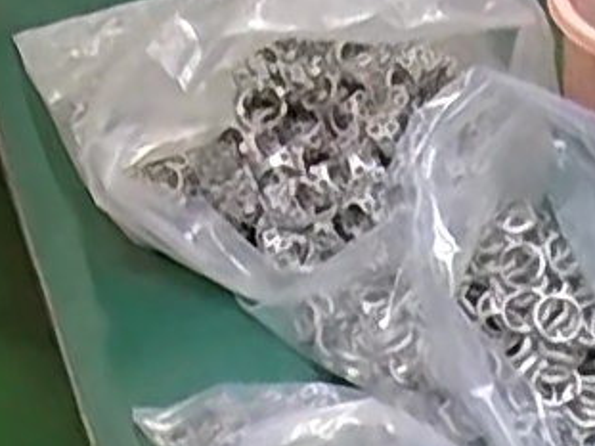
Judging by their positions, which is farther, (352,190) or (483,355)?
(352,190)

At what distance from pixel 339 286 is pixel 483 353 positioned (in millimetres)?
81

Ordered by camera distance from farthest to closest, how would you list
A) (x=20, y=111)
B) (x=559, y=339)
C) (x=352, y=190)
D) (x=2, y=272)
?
(x=2, y=272), (x=20, y=111), (x=352, y=190), (x=559, y=339)

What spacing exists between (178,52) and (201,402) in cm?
15.3

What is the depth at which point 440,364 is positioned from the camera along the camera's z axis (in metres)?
0.465

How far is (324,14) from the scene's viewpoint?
1.596 feet

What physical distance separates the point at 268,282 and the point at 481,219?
4.13 inches

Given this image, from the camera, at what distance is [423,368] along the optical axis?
468mm

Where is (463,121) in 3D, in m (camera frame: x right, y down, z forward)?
(0.066, -0.040, 0.448)

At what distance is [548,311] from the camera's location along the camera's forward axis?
1.457 feet

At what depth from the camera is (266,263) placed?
52.9 centimetres

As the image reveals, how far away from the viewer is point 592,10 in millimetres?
613

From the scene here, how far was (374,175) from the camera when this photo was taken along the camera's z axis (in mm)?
525

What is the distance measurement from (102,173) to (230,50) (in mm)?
81

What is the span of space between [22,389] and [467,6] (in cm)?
103.1

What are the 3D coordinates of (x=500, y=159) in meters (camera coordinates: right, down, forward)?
(0.083, -0.026, 0.461)

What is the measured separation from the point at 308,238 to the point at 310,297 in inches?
1.35

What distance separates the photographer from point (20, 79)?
66.1 cm

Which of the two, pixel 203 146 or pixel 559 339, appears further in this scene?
pixel 203 146

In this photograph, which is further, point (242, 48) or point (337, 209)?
point (337, 209)

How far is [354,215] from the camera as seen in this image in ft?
1.749

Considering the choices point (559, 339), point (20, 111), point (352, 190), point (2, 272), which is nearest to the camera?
point (559, 339)

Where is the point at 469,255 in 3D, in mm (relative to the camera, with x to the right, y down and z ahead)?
(74, 14, 481)
